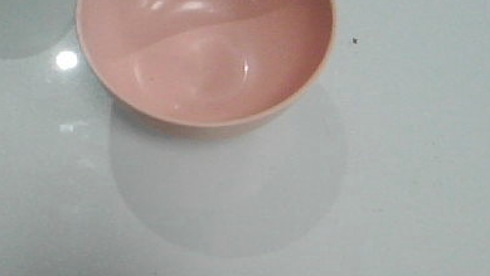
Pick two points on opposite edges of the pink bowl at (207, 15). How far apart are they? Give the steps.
True size ≈ 13.4 cm
Edges: (77, 19), (334, 19)
Size in the image = 334 - 77 = 257 px
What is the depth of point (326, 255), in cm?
33.1
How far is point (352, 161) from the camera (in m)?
0.351
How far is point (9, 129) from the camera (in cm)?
36.2
